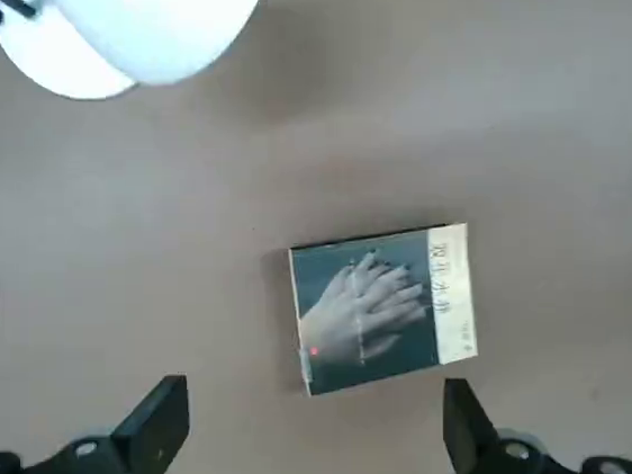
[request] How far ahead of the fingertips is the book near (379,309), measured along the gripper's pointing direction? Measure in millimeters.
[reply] Approx. 335 millimeters
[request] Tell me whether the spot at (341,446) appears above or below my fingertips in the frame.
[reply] Below
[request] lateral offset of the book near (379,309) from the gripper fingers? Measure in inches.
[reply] Right: 1.8 inches
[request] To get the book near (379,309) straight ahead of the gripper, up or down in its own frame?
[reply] Down
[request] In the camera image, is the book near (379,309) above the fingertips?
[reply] Yes
